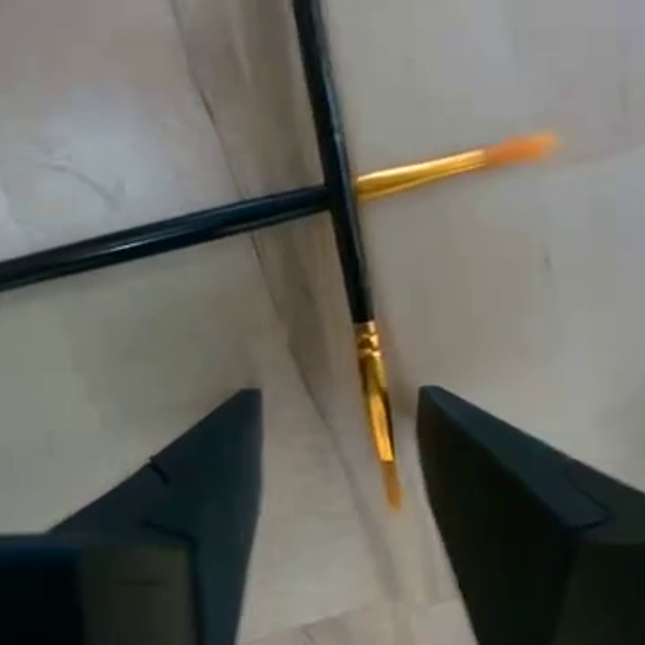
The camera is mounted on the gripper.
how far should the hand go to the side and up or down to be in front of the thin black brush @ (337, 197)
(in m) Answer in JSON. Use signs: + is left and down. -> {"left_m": 0.004, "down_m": -0.040}
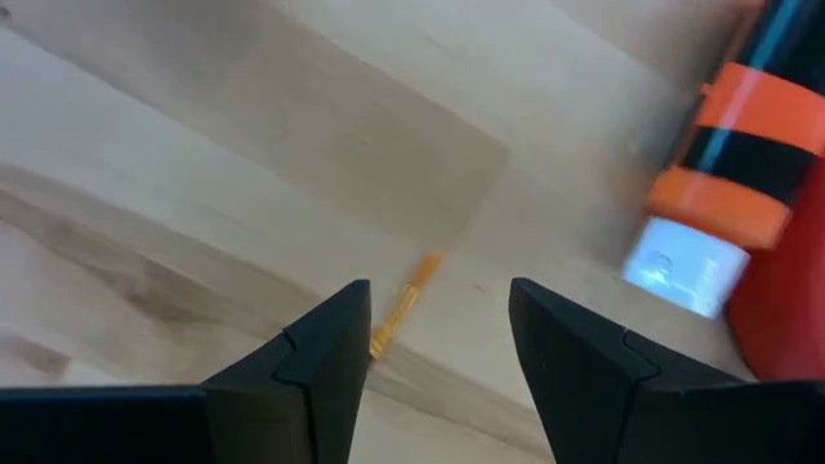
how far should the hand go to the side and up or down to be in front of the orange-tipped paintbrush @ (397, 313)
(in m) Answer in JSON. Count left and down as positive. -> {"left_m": 0.015, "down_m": 0.022}
